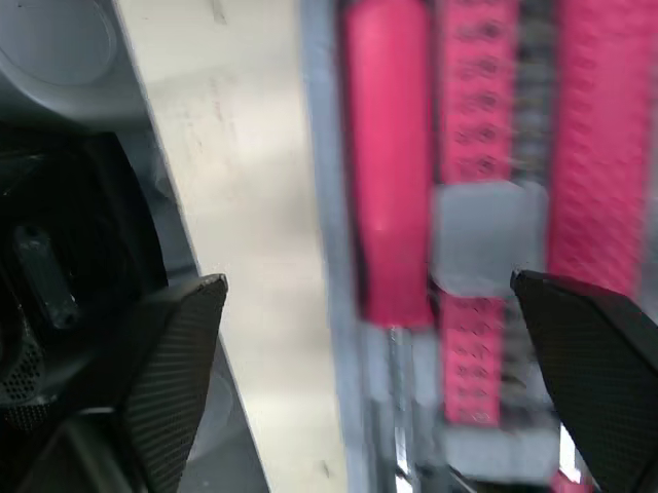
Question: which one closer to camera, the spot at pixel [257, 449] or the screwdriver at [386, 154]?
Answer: The screwdriver at [386, 154], I think.

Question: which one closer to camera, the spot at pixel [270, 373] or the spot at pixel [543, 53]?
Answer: The spot at pixel [543, 53], I think.

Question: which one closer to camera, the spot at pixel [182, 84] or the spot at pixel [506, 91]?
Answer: The spot at pixel [506, 91], I think.

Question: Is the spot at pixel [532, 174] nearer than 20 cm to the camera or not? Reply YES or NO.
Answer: YES

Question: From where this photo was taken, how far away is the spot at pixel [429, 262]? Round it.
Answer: It's 12 cm away.

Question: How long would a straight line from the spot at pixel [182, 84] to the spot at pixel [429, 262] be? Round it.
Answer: Just about 10 cm.

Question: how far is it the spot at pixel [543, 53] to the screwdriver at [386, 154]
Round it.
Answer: Around 4 cm, point to point.

